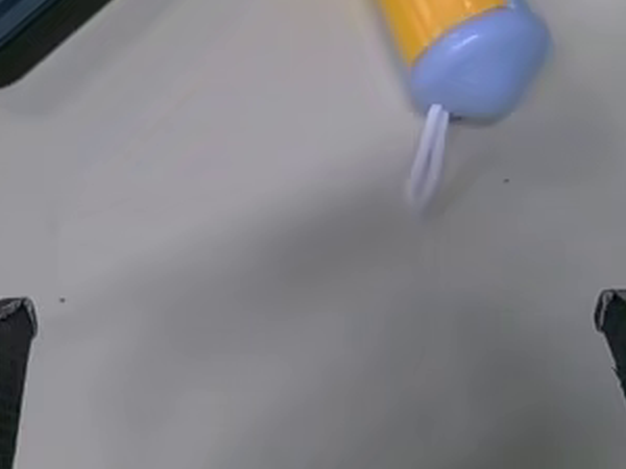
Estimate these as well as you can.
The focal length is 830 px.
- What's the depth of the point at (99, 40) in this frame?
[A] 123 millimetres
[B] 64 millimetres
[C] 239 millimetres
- [C] 239 millimetres
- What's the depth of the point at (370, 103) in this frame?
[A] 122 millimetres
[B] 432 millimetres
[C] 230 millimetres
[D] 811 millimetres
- [C] 230 millimetres
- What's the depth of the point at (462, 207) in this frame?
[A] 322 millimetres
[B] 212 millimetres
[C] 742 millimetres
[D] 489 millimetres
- [B] 212 millimetres
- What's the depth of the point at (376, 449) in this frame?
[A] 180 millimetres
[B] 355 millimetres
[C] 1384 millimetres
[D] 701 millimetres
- [A] 180 millimetres
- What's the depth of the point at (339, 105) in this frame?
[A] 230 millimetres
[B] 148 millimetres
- [A] 230 millimetres
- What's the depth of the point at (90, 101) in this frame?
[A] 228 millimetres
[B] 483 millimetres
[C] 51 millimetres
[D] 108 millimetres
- [A] 228 millimetres
